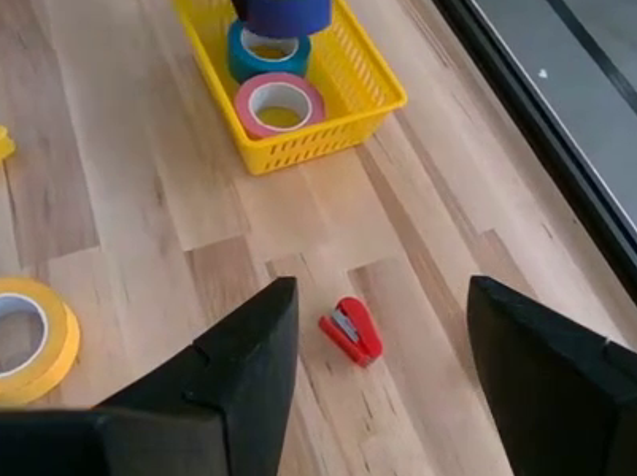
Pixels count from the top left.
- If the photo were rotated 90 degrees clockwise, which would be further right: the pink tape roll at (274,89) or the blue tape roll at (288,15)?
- The blue tape roll
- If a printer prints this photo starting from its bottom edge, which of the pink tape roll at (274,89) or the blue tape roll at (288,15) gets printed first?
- The pink tape roll
